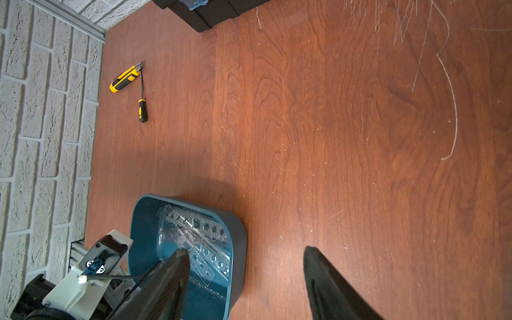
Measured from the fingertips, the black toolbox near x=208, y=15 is 16.0 inches away.
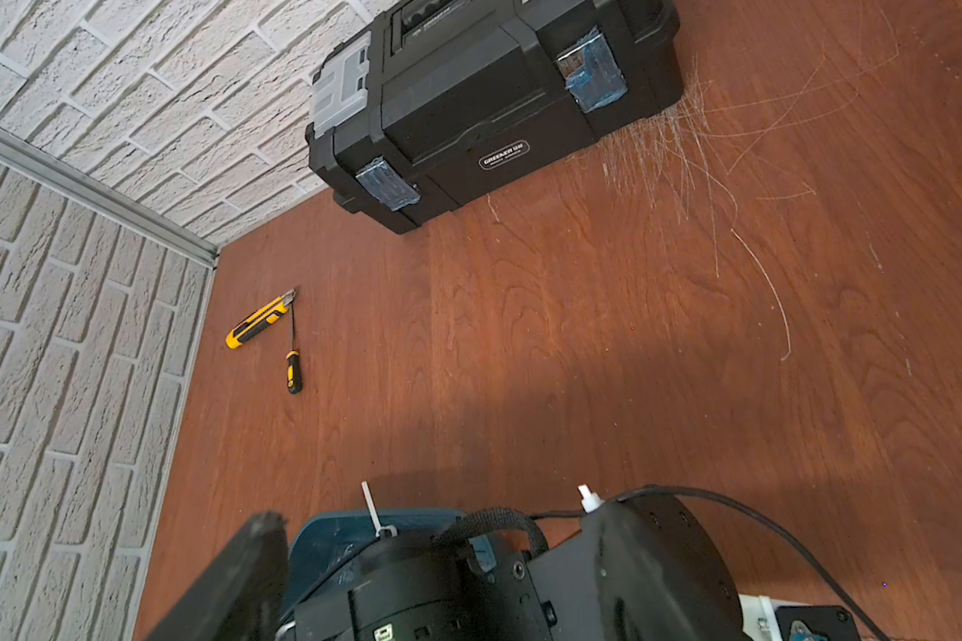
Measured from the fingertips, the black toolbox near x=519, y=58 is 17.4 inches away.
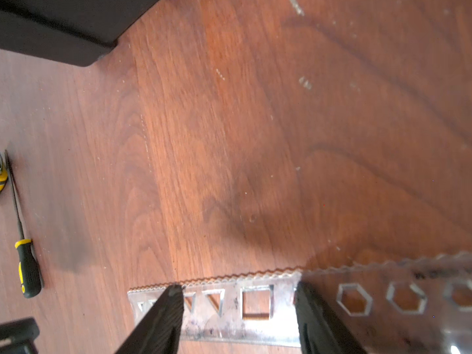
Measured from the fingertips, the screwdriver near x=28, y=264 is 11.2 inches away.
